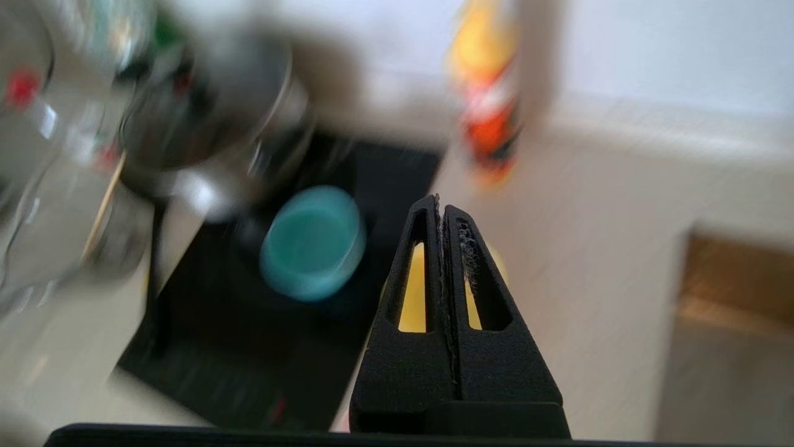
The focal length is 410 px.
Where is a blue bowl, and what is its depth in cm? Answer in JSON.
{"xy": [314, 243], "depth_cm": 48.7}
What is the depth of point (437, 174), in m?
0.530
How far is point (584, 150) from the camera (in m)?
0.498
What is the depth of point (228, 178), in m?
0.494
